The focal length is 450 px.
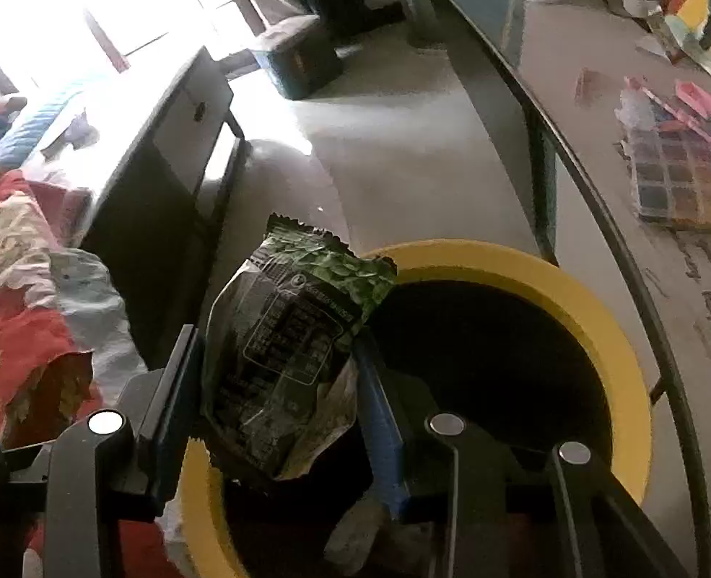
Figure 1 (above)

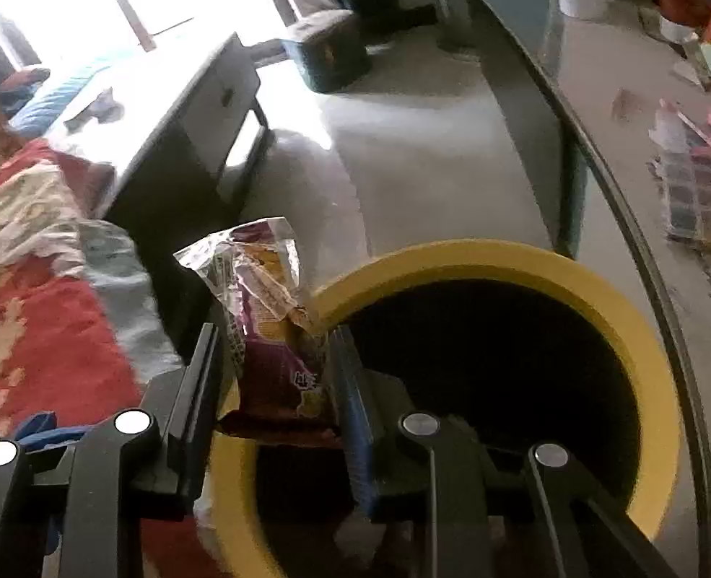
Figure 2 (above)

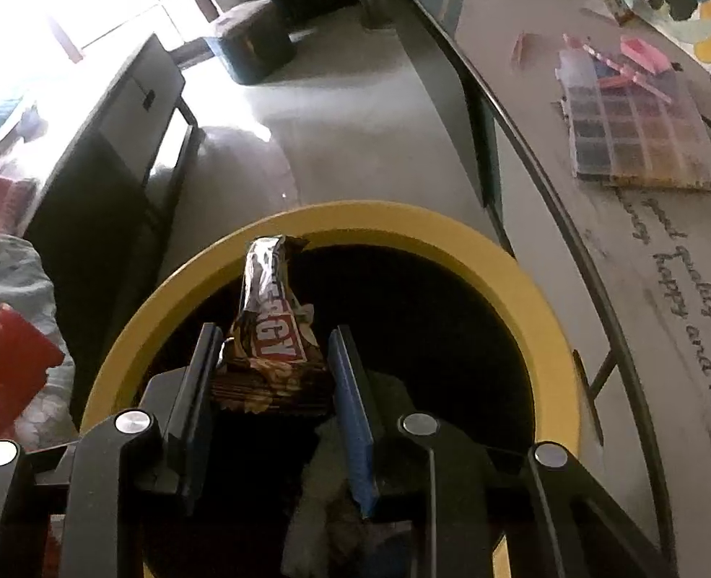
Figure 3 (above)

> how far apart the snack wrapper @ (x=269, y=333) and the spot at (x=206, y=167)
Somewhere around 1.31 meters.
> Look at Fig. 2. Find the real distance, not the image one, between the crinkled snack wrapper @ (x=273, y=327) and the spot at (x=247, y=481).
~0.18 meters
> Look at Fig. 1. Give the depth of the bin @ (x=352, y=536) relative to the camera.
Approximately 0.31 meters.
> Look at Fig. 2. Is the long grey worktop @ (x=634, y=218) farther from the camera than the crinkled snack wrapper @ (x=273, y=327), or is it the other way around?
It would be the long grey worktop.
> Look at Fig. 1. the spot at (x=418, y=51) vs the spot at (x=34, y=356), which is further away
The spot at (x=418, y=51) is farther.
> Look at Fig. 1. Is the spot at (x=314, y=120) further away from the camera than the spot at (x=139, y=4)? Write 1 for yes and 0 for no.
0
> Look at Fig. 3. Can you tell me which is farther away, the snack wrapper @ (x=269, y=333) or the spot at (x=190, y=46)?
That would be the spot at (x=190, y=46).
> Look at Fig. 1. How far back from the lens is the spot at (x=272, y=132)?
The spot at (x=272, y=132) sits about 1.49 meters away.
